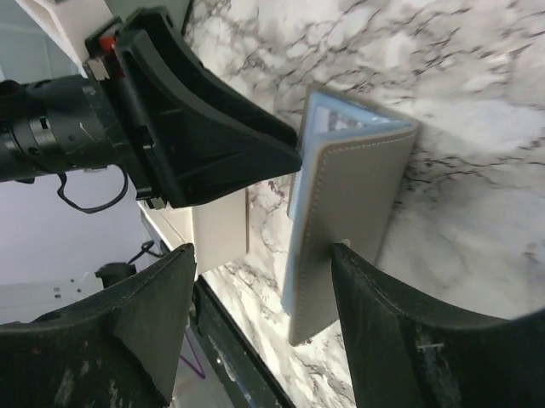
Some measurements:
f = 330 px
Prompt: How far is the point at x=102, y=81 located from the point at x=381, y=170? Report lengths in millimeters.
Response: Estimated: 140 mm.

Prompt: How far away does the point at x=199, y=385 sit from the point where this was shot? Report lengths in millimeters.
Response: Around 610 mm.

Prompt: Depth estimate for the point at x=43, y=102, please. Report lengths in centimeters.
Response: Maybe 18.3 cm.

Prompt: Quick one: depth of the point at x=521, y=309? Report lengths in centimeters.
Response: Approximately 13.9 cm.

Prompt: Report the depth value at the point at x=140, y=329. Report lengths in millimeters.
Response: About 88 mm.

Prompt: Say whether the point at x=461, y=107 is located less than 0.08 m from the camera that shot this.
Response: nope

